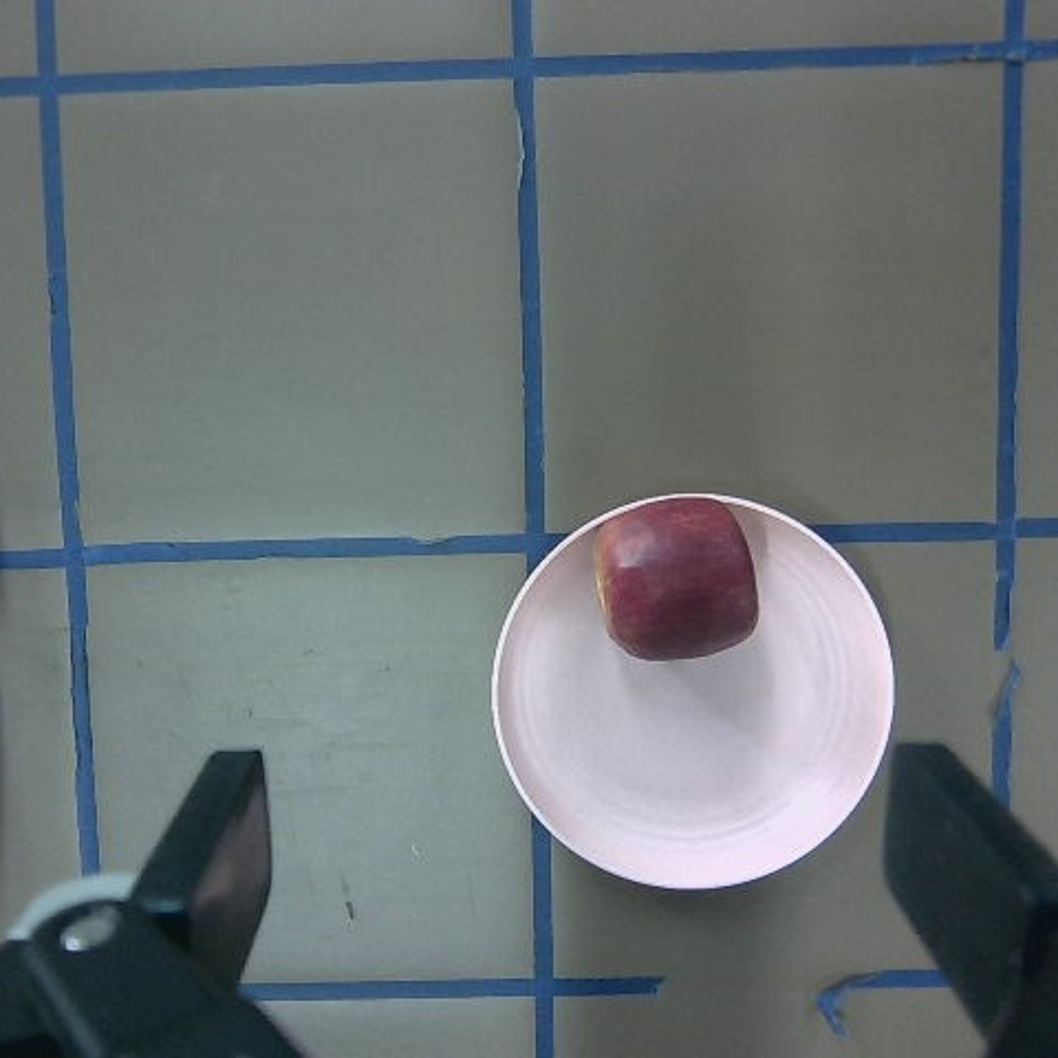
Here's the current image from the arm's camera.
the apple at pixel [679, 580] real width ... 2.8 inches
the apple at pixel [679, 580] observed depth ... 17.8 inches
